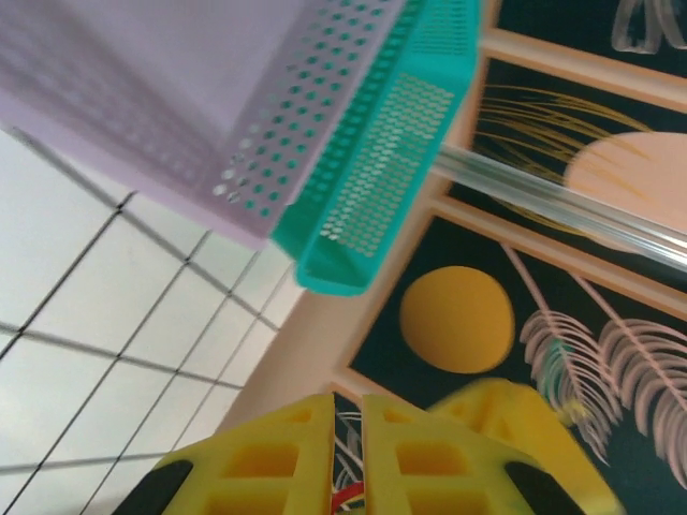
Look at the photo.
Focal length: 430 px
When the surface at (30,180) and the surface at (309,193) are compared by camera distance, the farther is the surface at (309,193).
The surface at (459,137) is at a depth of 28.9 inches.
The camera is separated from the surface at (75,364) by 12.8 inches.
